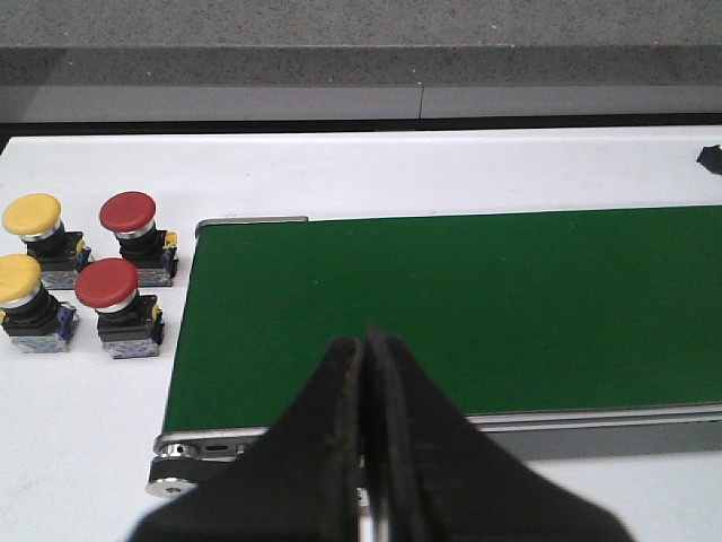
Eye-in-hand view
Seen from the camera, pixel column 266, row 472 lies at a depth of 6.5 cm.
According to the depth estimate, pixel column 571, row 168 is 53.6 cm from the camera.
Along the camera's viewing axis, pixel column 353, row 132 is 57.2 cm out.
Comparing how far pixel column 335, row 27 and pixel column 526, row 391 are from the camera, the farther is pixel column 335, row 27.
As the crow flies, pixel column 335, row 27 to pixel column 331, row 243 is 24.1 cm.
